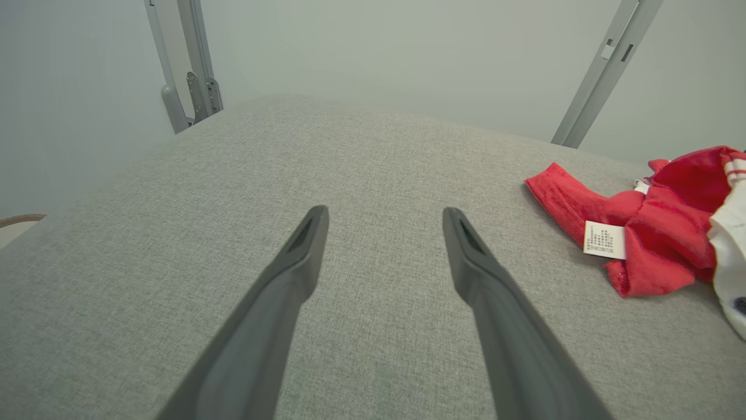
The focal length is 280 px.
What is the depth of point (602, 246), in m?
0.22
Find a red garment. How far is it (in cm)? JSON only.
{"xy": [664, 216], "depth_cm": 21.2}
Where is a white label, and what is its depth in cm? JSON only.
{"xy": [604, 235], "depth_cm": 21.8}
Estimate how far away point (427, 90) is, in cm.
71.4
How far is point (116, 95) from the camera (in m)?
0.60
